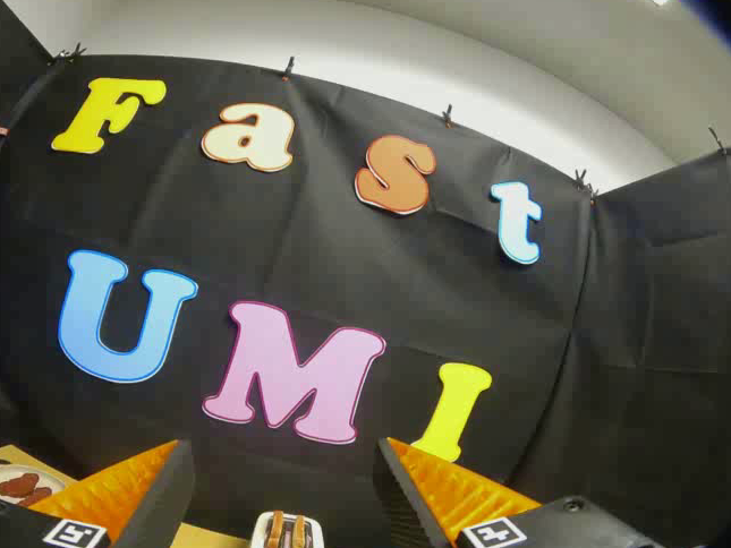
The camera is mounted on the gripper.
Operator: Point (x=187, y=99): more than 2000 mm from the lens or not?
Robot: nope
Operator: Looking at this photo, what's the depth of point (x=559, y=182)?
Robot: It's roughly 1124 mm from the lens.
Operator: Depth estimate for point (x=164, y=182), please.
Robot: About 788 mm from the camera.
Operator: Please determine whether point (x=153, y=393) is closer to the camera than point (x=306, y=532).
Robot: nope
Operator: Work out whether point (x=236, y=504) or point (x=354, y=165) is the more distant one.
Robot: Point (x=354, y=165).
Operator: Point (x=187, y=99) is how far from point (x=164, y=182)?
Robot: My estimate is 332 mm.
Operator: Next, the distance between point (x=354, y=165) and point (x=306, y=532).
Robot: Just about 957 mm.
